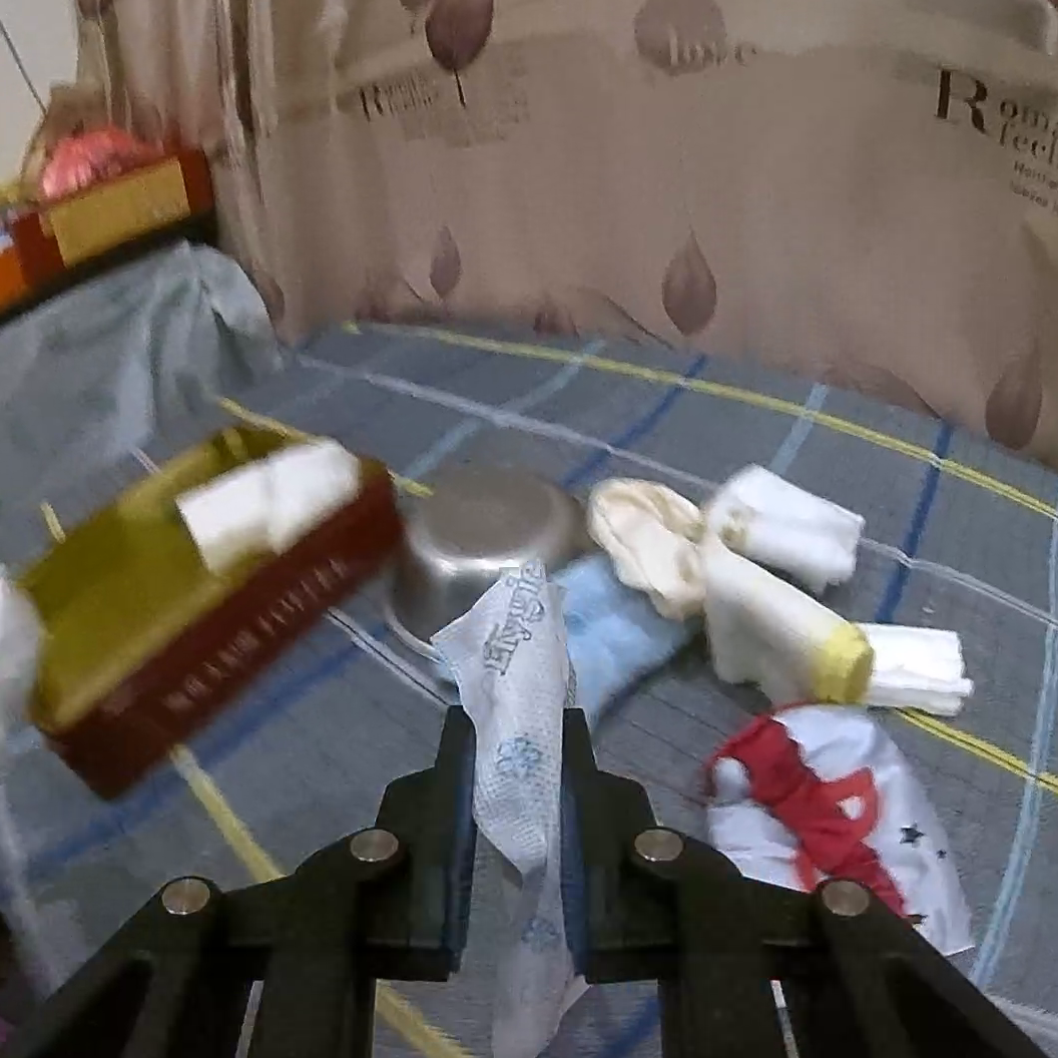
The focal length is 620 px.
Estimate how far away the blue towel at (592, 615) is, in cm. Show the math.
Physical size ≈ 6.1 cm
Edges: (555, 574), (649, 677)
Size in pixels = √((649 − 555)² + (677 − 574)²) = 139 px
Distance = focal length × physical size ÷ size in pixels = 620 × 6.1 ÷ 139 = 27.2 cm
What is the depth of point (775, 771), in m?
0.186
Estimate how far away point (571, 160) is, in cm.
45.8
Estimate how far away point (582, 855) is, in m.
0.078
